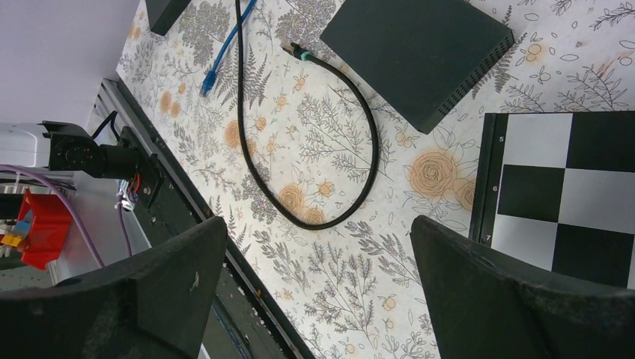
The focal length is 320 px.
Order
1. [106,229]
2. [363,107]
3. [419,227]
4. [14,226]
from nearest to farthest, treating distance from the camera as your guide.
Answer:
[419,227]
[363,107]
[106,229]
[14,226]

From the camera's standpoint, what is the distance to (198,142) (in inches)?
20.37

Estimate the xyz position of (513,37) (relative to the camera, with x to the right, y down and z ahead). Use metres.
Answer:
(0.151, -0.114, 0.251)

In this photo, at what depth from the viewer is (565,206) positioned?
0.203m

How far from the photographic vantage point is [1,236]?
2.578 ft

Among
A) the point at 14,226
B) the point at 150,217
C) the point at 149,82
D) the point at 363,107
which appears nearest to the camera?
the point at 363,107

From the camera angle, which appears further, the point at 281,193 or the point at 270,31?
the point at 270,31

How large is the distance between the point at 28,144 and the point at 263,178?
1.195ft

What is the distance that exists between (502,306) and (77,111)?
0.981 metres

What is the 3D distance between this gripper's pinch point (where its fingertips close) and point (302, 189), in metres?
0.233

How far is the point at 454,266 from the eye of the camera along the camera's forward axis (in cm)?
10.2

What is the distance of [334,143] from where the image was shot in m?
0.359

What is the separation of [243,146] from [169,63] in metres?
0.284

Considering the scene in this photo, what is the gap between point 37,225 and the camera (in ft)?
2.600

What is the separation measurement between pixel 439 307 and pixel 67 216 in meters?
1.005

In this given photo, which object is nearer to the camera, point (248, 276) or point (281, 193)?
point (281, 193)

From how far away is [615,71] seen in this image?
0.728 feet

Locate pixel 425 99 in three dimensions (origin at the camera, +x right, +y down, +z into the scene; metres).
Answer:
(0.090, -0.071, 0.276)

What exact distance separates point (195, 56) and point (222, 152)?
7.52 inches

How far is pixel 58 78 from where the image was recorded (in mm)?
723

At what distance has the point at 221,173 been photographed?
47.5 centimetres

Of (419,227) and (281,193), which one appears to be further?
(281,193)

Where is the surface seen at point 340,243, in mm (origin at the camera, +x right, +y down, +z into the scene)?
(21, 64, 345)

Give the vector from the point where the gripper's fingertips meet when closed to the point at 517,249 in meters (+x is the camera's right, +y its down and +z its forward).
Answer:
(0.134, 0.027, 0.068)

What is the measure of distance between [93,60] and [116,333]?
2.907ft

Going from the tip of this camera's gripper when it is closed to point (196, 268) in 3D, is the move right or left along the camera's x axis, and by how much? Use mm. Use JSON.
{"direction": "left", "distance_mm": 43}

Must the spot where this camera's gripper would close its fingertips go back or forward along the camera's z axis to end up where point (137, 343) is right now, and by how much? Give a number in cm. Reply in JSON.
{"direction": "back", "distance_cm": 7.1}
